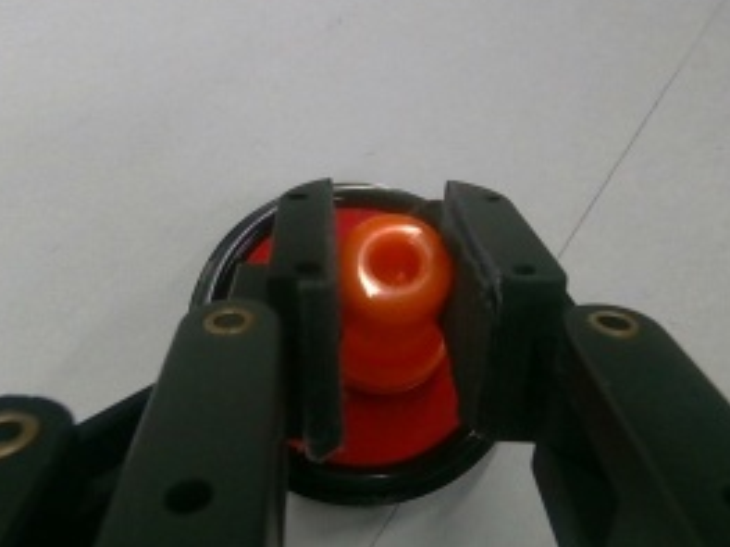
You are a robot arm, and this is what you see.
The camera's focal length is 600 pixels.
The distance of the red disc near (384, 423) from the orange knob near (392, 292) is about 0.027 m.
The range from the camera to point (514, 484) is 0.124 m.
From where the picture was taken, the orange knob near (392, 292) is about 0.099 m away.
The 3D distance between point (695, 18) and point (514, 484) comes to 0.157 m.
